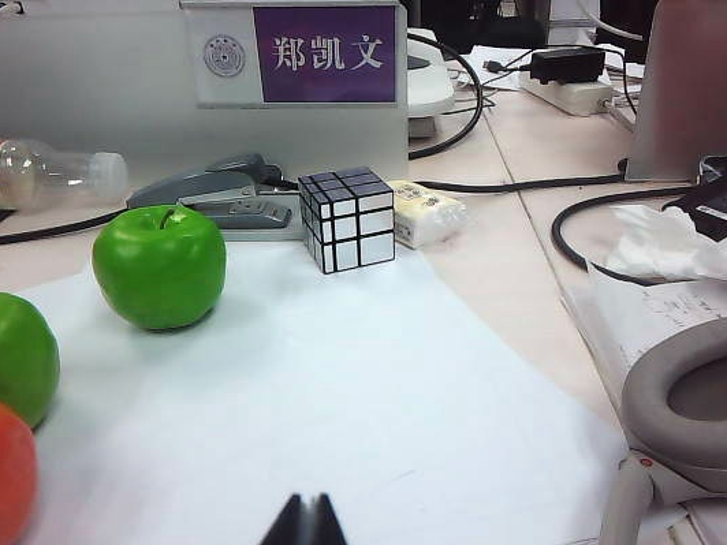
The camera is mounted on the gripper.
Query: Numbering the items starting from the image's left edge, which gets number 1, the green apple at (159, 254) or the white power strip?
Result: The green apple
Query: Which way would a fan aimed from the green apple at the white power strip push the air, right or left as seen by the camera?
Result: Right
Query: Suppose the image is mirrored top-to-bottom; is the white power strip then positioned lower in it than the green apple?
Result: Yes
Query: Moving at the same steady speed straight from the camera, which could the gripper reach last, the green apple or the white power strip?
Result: The white power strip
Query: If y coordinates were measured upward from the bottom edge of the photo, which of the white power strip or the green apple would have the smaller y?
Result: The green apple
